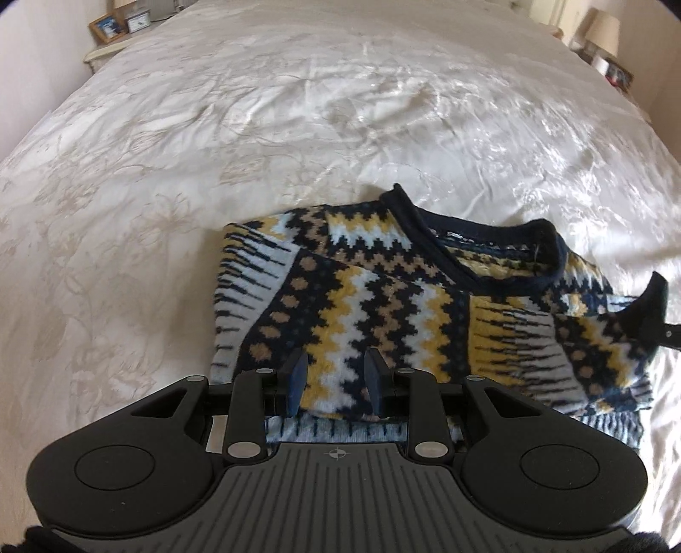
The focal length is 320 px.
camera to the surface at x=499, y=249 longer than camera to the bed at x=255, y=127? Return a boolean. False
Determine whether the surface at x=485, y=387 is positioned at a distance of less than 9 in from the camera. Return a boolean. True
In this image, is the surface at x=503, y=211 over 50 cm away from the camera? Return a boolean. False
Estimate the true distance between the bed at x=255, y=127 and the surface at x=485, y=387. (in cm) About 38.7 cm
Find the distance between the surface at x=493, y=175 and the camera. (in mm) About 338 mm
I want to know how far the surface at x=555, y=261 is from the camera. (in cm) About 26.5 cm
